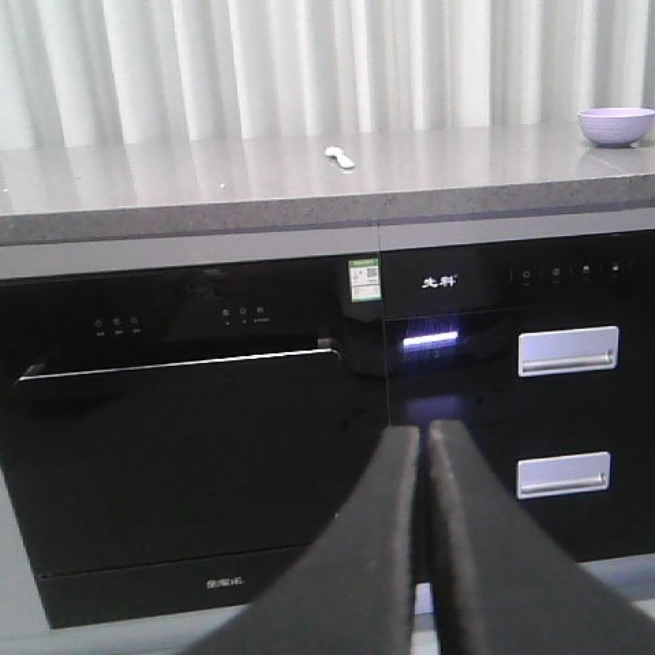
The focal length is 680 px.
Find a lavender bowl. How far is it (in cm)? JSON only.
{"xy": [607, 126], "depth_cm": 116.4}
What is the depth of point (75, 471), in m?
1.03
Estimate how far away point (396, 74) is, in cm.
153.6
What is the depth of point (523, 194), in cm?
96.7
